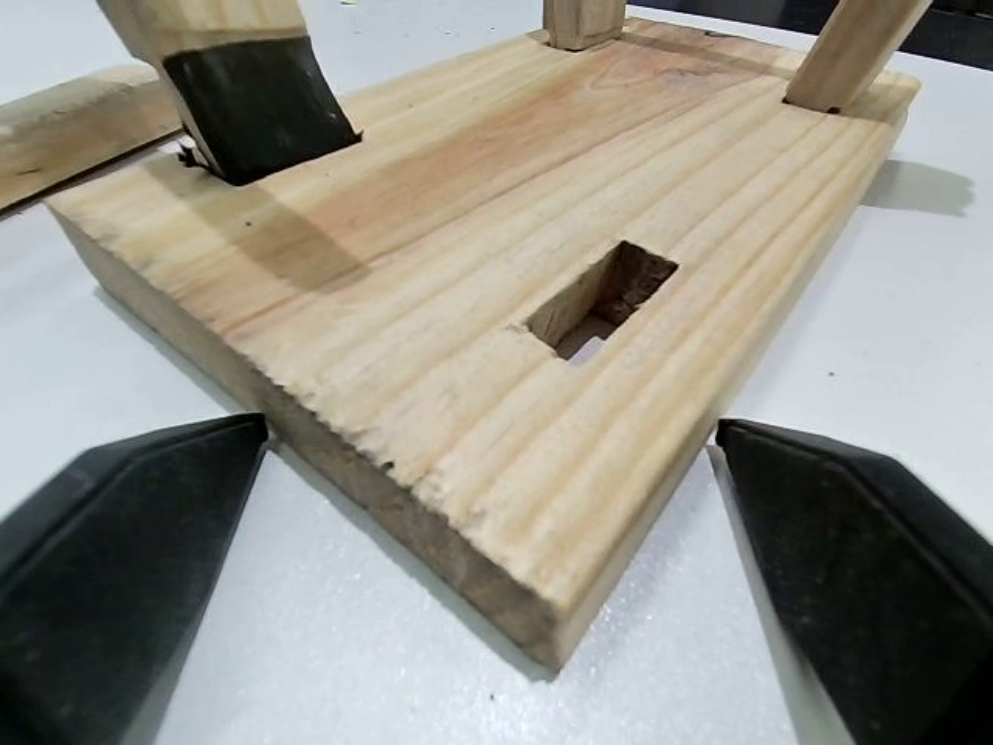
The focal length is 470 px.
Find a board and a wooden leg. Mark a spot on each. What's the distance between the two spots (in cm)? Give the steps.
Board: pixel (84, 123), depth ≈ 16.4 cm
Wooden leg: pixel (577, 24), depth ≈ 18.9 cm
Offset in the image plane ≈ 18.6 cm
Depth offset = 18.9 - 16.4 = 2.5 cm
Distance = √(offset in the image plane² + depth offset²) = √(18.6² + 2.5²) = 18.8 cm
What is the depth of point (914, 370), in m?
0.12
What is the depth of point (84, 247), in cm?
11.5
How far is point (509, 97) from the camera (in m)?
0.16
